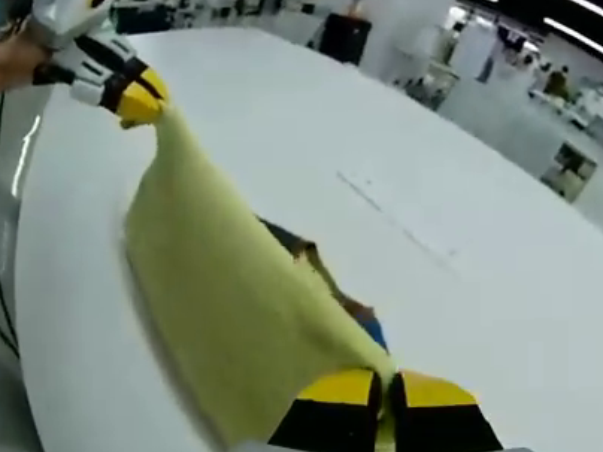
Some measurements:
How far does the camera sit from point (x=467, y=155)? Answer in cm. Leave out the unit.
72.1

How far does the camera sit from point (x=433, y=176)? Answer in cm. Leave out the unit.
60.7

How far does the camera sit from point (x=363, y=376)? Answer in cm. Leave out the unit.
10.1

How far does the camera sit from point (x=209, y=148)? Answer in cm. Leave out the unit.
56.4

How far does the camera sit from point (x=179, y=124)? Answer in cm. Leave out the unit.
23.5

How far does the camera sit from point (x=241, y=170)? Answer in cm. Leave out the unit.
52.5

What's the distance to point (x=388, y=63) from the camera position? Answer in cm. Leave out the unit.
262.6

